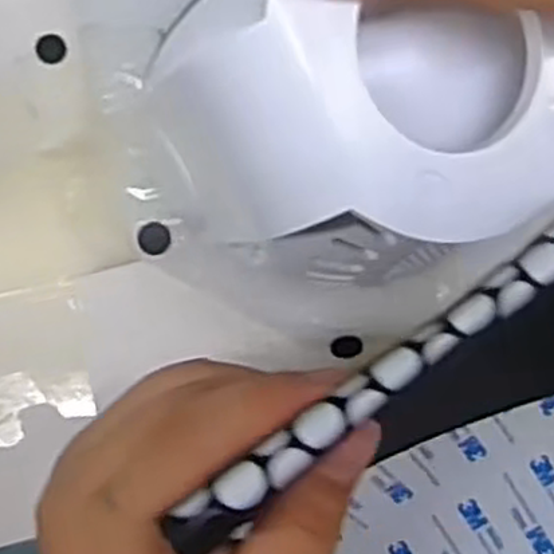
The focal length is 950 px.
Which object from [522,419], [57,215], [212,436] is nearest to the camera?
[212,436]

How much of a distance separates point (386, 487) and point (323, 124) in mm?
134

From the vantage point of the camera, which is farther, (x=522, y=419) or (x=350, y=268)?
(x=522, y=419)

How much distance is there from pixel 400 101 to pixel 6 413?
0.18 meters

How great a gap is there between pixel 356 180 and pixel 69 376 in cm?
16.1

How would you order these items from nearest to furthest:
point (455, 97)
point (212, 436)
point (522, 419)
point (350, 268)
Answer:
point (212, 436) → point (455, 97) → point (350, 268) → point (522, 419)

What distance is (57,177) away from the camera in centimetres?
33.6

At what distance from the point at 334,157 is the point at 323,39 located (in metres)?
0.03

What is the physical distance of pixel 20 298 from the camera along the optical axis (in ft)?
1.09

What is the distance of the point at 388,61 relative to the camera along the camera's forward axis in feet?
0.78

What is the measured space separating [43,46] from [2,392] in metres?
0.12

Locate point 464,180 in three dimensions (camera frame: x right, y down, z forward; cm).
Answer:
(4.3, -2.2, 21.5)

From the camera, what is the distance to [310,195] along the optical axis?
213 mm

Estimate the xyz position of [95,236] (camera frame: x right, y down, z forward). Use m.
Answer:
(-0.060, -0.013, 0.324)

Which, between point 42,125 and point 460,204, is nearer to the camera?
point 460,204

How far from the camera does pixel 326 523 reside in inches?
8.43

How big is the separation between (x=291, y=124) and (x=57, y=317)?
0.15 metres

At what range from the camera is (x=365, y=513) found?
0.30 m

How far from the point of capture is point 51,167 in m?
0.34

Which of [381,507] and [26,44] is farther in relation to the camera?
[26,44]

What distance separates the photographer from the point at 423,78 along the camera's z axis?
23.6 centimetres

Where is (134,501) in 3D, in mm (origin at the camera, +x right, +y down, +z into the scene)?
(-29, 46, 196)

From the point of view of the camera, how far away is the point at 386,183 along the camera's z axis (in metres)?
0.21
